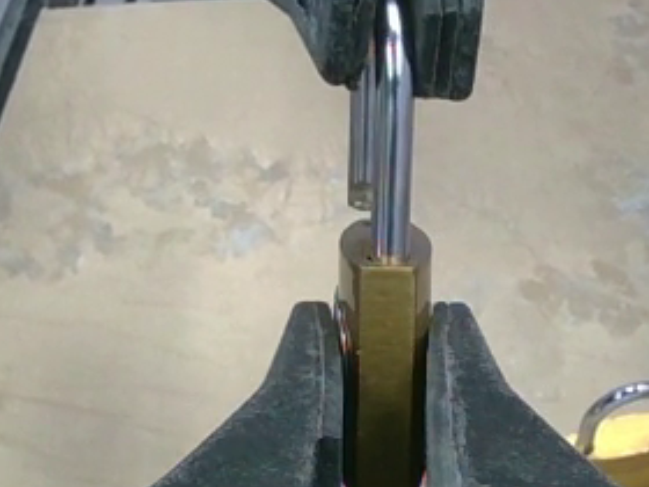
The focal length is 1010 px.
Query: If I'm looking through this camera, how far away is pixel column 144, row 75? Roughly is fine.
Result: 63 cm.
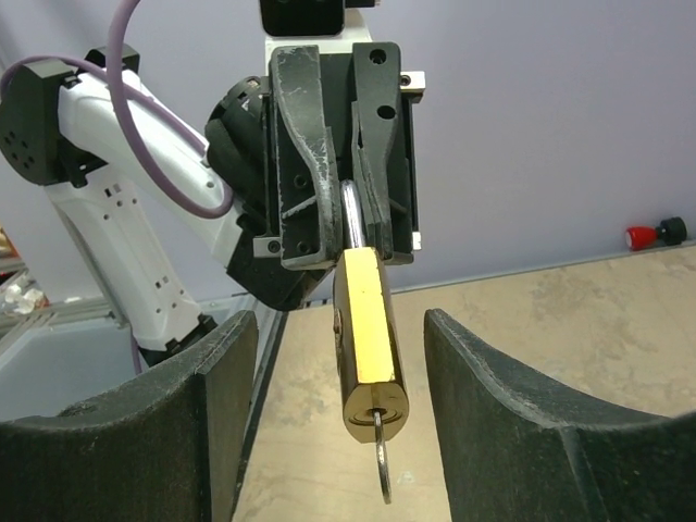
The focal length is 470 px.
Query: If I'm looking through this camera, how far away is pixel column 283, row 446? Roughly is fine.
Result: 54 cm.
